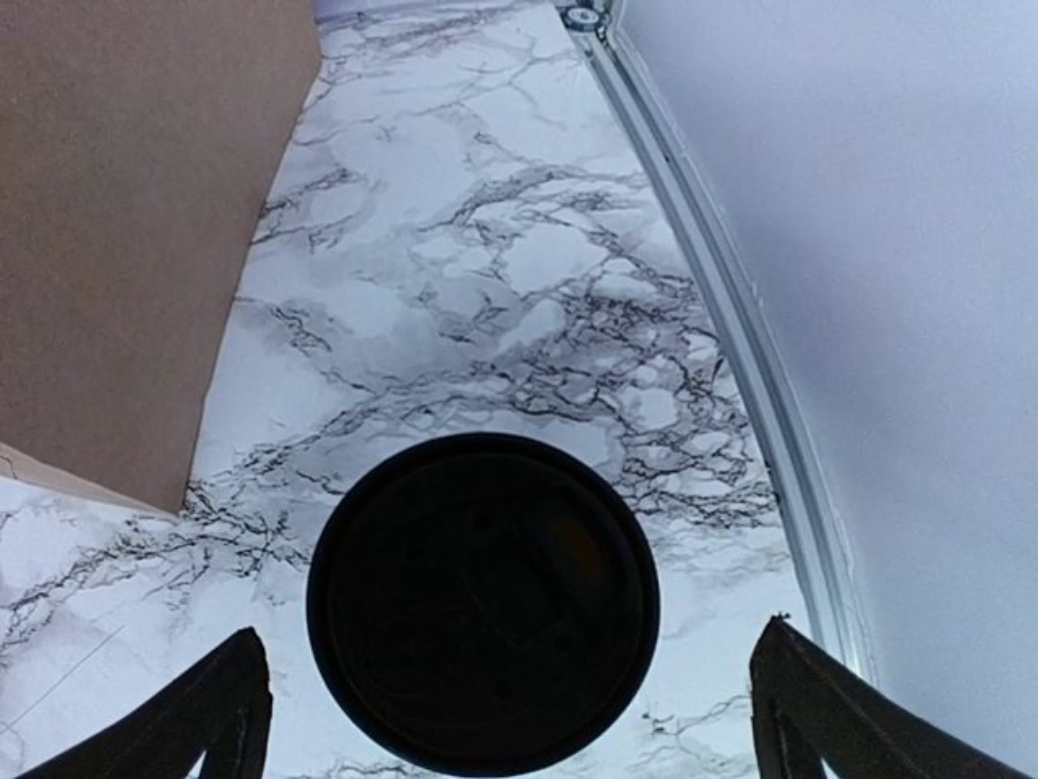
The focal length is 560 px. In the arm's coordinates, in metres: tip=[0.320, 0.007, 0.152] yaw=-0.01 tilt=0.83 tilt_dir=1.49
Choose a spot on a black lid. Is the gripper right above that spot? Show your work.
Black lid: at (484, 588)
Spot straight below the gripper: (503, 656)
Error right in the image: about -0.004 m
Error up in the image: about 0.016 m
Image right, in the arm's axes = (cos(yaw), sin(yaw)) = (cos(-0.01), sin(-0.01)) = (1.000, -0.010)
Image up, in the arm's axes = (-sin(yaw), cos(yaw)) = (0.010, 1.000)
Move = error right * image right + error up * image up = -0.004 * (1.000, -0.010) + 0.016 * (0.010, 1.000) = (-0.004, 0.016) m
New position = tip + move = (0.320, 0.007) + (-0.004, 0.016) = (0.316, 0.023) m
Distance to move = sqrt((-0.004)^2 + 0.016^2) = 0.016 m
Lined up (within 0.02 m)? 0.016 < 0.02, so yes
